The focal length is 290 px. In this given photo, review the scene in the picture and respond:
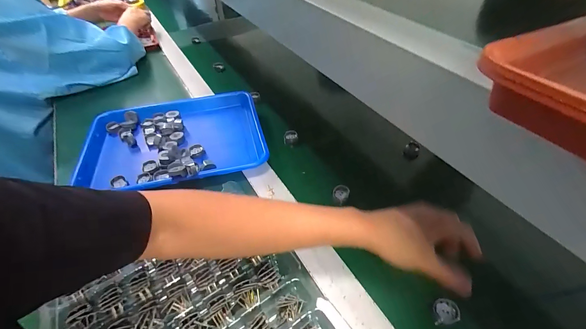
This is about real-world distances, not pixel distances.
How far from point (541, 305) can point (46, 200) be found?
0.893 meters

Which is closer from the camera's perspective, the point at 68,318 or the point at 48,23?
the point at 68,318

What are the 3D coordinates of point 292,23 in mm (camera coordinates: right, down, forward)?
(-3, -485, 987)

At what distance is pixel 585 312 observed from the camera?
0.575 meters

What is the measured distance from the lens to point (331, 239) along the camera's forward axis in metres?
0.334

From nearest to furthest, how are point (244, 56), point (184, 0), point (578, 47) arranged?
point (578, 47) < point (244, 56) < point (184, 0)

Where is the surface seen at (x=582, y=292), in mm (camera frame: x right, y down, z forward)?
(596, 265, 591)

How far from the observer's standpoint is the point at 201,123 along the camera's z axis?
63.6 centimetres

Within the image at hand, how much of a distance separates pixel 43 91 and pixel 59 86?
34mm

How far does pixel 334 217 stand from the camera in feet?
1.101

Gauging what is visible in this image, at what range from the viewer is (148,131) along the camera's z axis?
592mm

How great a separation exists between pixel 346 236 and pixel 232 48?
3.642ft

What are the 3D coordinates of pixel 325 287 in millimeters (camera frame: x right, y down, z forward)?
(42, 161, 376)

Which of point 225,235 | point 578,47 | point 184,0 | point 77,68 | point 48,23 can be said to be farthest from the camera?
point 184,0

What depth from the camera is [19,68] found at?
666 millimetres

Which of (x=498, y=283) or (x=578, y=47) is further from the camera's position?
(x=498, y=283)

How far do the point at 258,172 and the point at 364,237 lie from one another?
25.1cm

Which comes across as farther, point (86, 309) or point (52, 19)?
point (52, 19)

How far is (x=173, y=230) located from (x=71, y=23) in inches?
27.68

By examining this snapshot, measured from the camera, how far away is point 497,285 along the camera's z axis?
0.707 m

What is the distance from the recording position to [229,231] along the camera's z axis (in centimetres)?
30.8

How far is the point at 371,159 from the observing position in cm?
115.7
